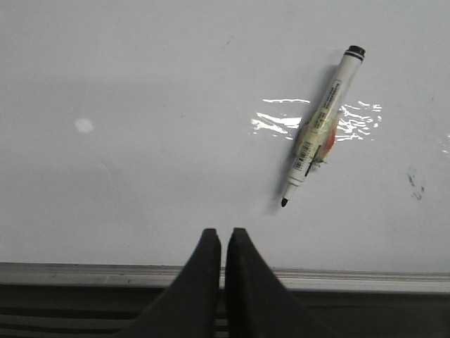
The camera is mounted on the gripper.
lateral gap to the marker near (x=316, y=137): 7.5 centimeters to the right.
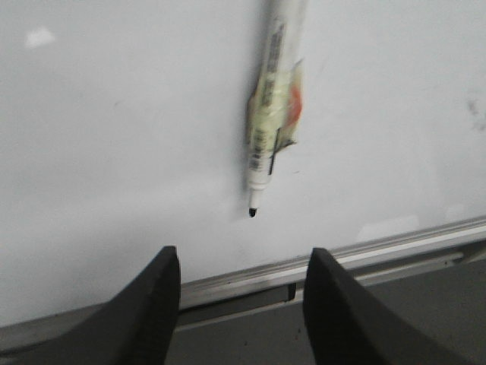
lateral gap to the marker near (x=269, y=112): 1.5 centimeters to the right.
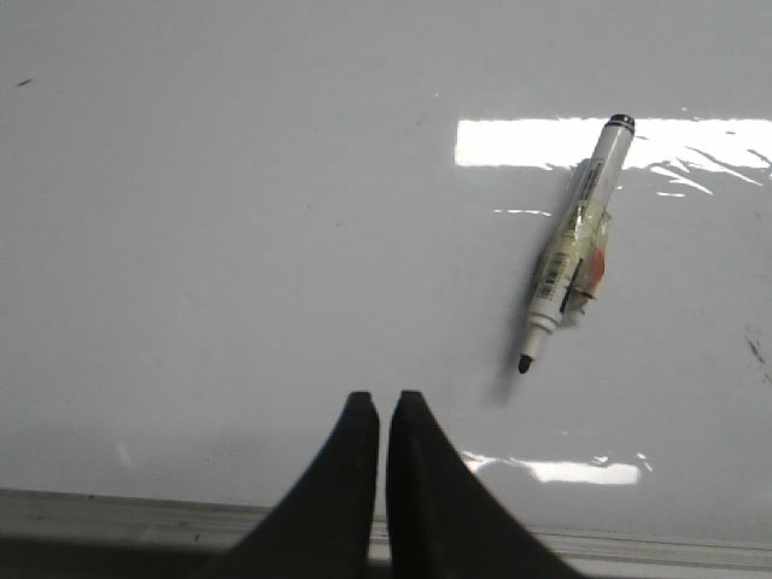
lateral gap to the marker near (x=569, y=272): 8.5 centimeters to the right.
